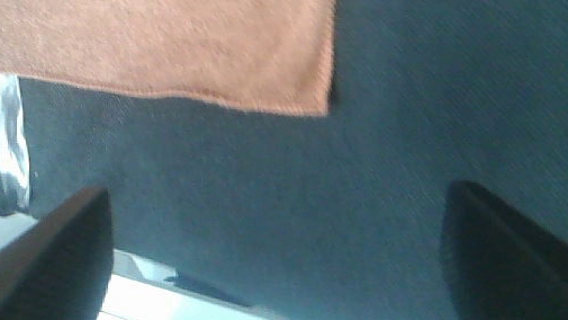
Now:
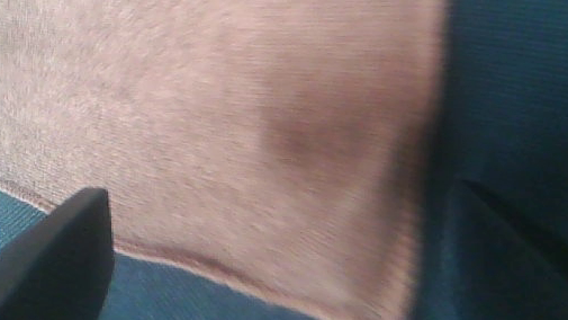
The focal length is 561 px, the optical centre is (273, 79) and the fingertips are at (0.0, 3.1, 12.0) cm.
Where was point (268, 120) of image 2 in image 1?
out of view
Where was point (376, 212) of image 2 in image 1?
[309, 36]
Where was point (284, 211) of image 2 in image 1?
[251, 50]
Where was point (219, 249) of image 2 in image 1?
[209, 82]
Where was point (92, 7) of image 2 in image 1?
out of view
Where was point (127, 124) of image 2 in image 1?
[141, 9]
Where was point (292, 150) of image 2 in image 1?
[256, 7]
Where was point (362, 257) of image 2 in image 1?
[302, 65]
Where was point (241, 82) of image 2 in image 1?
out of view
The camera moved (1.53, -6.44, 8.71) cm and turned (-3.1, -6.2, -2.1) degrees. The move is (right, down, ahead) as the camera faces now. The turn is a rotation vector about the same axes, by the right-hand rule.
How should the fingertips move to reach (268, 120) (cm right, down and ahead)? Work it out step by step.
Match in image 1: out of view, so can't triangulate
Depth ≈ 15.7 cm
Right of the camera = (x - centre x) · depth / focal length = (268 - 273) · 15.7 / 561 = -0.1 cm
Down from the camera = (y - centre y) · depth / focal length = (120 - 79) · 15.7 / 561 = 1.1 cm
From the fingertips = (right, down, depth) - fingertips = (-0.1, 1.1, 15.7) - (0.0, 3.1, 12.0) = (-0.1, -2.0, 3.7) cm
Between the fingers? no
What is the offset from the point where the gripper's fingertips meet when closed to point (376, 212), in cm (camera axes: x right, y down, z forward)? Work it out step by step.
Match in image 1: (309, 36)
Lens distortion: small
Corrected for the turn = (309, 36) rotated by (3.1, 6.2, 2.1) degrees = (373, 7)
Disparity in y = 7 - 212 = -205 px
Pixels from centre = 7 - 79 = -72 px
Depth = (focal length · move down - pixels from centre · move ahead) / disparity = (561 · (-6.44) - (-72) · 8.71) / (-205) = (-3612.84 - (-627.12)) / (-205) = -2985.72 / (-205) = 14.6 cm
Right of the camera = (x - centre x) · depth / focal length = (376 - 273) · 14.6 / 561 = 2.7 cm
Down from the camera = (y - centre y) · depth / focal length = (212 - 79) · 14.6 / 561 = 3.5 cm
From the fingertips = (right, down, depth) - fingertips = (2.7, 3.5, 14.6) - (0.0, 3.1, 12.0) = (2.7, 0.4, 2.6) cm
Between the fingers? no
